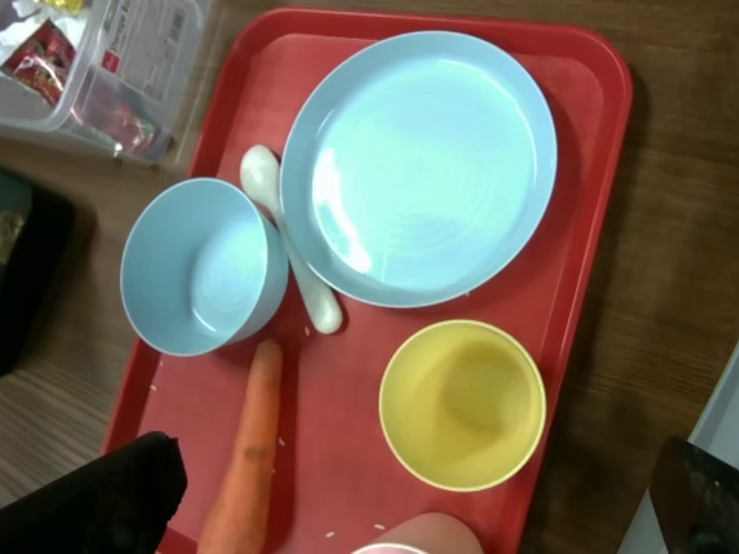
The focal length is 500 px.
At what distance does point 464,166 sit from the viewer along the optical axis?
0.321 meters

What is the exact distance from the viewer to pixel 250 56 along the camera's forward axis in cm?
40.3

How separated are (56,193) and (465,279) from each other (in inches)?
14.91

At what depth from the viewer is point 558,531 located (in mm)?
274

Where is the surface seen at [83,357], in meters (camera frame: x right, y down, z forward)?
(-0.231, 0.066, 0.426)

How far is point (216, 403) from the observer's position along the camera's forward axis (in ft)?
1.208

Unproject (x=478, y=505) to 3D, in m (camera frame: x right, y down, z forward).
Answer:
(0.064, 0.135, 0.289)

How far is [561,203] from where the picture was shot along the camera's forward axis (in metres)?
0.297

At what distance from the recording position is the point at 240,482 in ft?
1.039

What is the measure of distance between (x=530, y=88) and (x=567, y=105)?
1.12 inches

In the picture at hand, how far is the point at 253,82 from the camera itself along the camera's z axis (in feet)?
1.318

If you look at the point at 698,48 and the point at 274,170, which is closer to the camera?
the point at 698,48

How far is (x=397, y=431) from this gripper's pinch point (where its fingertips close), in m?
0.143

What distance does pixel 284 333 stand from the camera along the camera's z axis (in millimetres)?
355

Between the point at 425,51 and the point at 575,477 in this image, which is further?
the point at 425,51

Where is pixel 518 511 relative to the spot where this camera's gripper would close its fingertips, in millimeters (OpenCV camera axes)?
(74, 95, 174)

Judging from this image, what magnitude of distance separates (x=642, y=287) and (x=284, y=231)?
0.235 metres

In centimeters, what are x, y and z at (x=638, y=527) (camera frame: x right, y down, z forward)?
(14.2, 13.3, 25.1)

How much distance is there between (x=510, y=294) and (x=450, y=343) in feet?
0.222

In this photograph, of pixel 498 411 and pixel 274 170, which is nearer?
pixel 498 411

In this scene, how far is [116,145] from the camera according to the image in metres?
0.384

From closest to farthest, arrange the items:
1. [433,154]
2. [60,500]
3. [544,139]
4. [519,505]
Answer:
[60,500], [519,505], [544,139], [433,154]

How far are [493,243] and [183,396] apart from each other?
25.0cm

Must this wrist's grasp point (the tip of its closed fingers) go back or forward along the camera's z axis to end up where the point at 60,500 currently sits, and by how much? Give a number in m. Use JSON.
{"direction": "back", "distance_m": 0.025}

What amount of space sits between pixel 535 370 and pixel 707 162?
178mm

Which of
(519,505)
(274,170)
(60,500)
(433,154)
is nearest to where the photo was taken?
(60,500)

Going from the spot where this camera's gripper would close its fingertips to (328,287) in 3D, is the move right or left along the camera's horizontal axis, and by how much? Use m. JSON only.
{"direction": "left", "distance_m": 0.035}
